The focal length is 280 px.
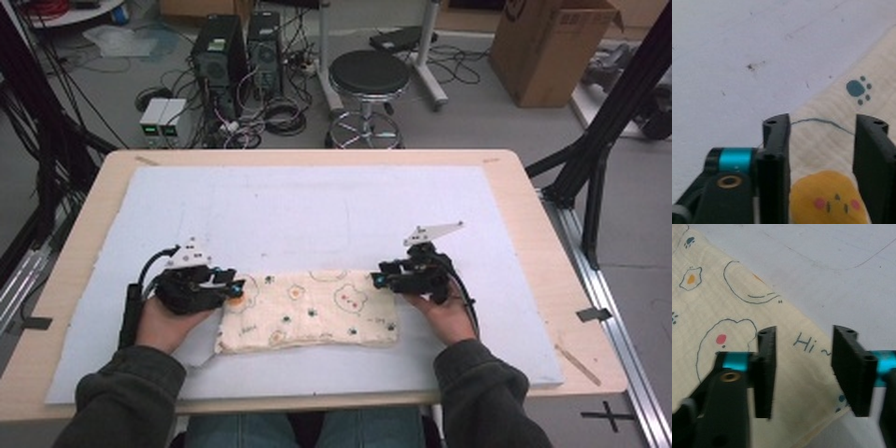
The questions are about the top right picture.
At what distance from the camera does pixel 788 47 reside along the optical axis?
7.79 inches

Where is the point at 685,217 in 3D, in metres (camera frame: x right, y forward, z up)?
(-0.022, 0.063, -0.024)

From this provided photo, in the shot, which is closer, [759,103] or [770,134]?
[770,134]

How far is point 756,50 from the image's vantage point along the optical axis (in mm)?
195

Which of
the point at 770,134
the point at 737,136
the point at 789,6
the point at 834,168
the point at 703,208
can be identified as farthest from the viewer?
the point at 789,6

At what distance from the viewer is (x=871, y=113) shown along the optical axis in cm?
15.7

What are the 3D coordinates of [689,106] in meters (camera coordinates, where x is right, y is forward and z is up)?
(-0.055, 0.163, 0.003)

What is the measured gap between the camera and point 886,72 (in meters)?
0.174

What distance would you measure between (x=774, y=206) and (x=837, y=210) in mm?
52

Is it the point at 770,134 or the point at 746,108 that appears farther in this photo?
the point at 746,108

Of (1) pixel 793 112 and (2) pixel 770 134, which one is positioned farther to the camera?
(1) pixel 793 112

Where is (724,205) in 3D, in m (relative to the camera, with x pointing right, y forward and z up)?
(-0.013, 0.060, -0.021)

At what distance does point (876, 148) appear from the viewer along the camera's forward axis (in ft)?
0.263

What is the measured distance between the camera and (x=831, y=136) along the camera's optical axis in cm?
13.9

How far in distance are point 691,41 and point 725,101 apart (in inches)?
2.43

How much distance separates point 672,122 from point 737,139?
3.8cm

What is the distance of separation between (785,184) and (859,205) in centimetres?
5.6

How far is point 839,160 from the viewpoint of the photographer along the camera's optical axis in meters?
0.130

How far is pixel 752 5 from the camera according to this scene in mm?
227

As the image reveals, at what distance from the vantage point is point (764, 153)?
7.6cm

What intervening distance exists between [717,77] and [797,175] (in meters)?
0.092

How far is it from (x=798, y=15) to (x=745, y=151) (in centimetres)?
16.6

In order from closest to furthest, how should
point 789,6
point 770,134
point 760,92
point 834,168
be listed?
1. point 770,134
2. point 834,168
3. point 760,92
4. point 789,6
